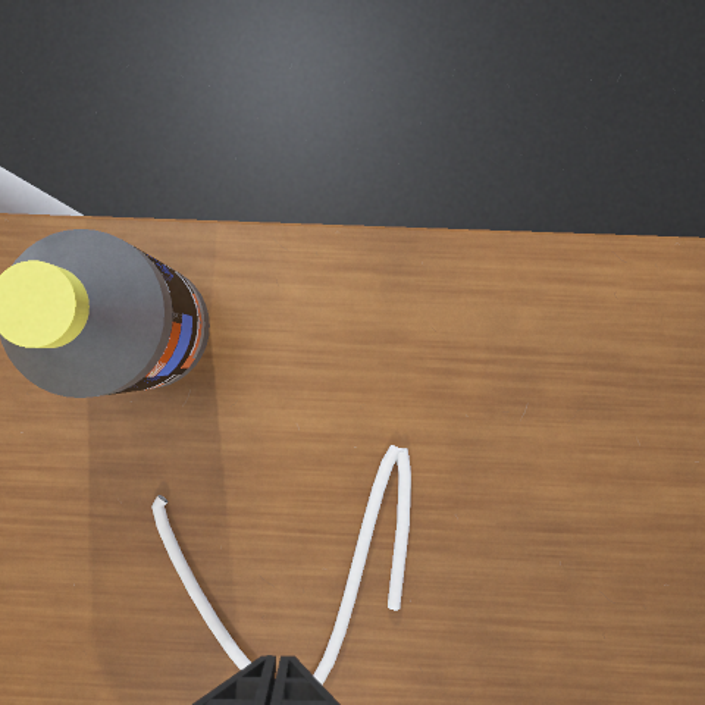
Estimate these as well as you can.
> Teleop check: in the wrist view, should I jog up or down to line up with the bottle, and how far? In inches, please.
That's 3.2 inches up, gripper frame.
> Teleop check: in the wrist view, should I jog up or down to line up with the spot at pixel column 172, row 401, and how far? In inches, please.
That's 1.6 inches up, gripper frame.
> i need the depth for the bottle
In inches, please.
Depth: 9.9 inches.
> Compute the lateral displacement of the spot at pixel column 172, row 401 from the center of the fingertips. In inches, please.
Roughly 3.0 inches left for the spot at pixel column 172, row 401.
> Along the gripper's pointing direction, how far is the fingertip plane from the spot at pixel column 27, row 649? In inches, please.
9.1 inches more.
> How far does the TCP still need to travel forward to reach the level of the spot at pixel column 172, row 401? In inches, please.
The spot at pixel column 172, row 401: 9.1 inches.
